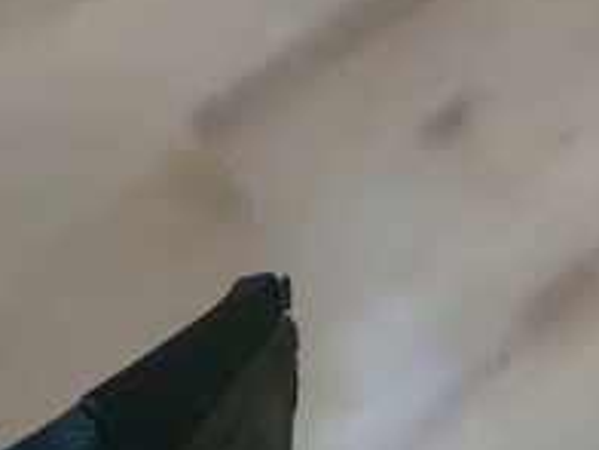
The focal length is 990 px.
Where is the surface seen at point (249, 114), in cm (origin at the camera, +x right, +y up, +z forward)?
(-1.5, 3.4, 30.5)

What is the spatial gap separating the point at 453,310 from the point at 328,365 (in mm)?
43

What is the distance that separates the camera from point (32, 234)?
29.5 centimetres

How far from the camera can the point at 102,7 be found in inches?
11.87

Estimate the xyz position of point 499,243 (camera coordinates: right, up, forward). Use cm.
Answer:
(6.4, -0.6, 31.4)

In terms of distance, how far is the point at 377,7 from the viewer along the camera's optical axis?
313 millimetres

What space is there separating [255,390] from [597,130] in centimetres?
25.9

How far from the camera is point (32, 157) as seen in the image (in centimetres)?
29.6

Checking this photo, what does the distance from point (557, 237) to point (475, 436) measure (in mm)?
68

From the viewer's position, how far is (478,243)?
313mm

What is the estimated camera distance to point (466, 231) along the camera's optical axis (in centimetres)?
31.2

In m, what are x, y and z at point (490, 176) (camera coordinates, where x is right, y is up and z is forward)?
(0.062, 0.016, 0.315)

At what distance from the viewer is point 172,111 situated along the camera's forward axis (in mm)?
302

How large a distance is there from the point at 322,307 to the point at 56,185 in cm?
8.6

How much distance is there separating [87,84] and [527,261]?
0.480ft

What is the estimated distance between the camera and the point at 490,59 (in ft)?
1.041

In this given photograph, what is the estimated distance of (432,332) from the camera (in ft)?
1.012

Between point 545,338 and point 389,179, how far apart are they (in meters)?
0.071
